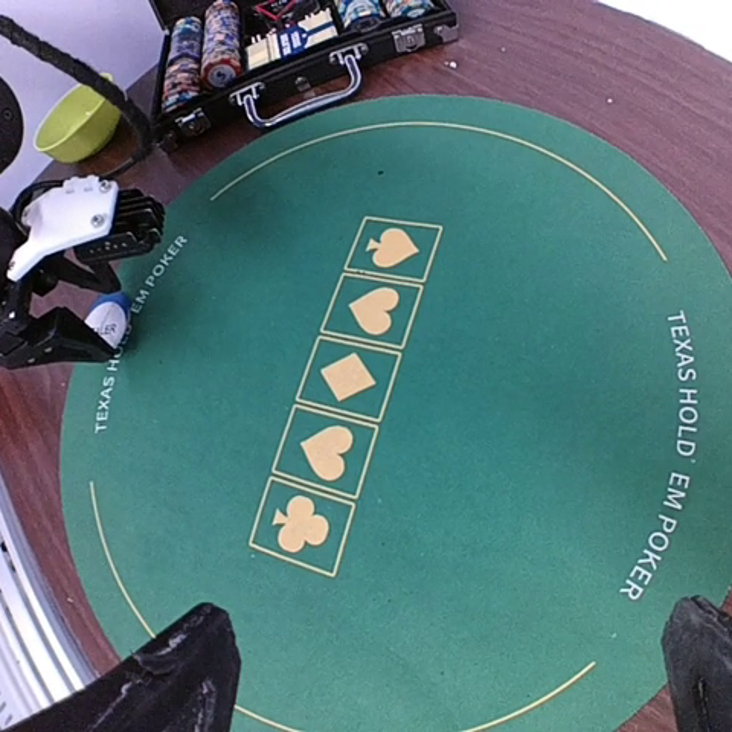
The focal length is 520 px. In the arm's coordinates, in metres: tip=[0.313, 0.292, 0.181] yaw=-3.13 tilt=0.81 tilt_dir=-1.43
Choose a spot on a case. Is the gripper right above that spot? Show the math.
Case: at (353, 52)
Spot straight below the gripper: (496, 595)
Error right in the picture ≈ -0.093 m
Error up in the picture ≈ 0.411 m
Picture right, in the arm's axes = (cos(yaw), sin(yaw)) = (cos(-3.13), sin(-3.13)) = (-1.000, -0.012)
Picture up, in the arm's axes = (-sin(yaw), cos(yaw)) = (0.012, -1.000)
Move = error right × picture right + error up × picture up = -0.093 × (-1.000, -0.012) + 0.411 × (0.012, -1.000) = (0.098, -0.410) m
Target = tip + move = (0.313, 0.292) + (0.098, -0.410) = (0.411, -0.118) m
Length of the move = √(0.098² + (-0.410)²) = 0.422 m
Lined up (within 0.02 m)? 0.422 ≥ 0.02, so no
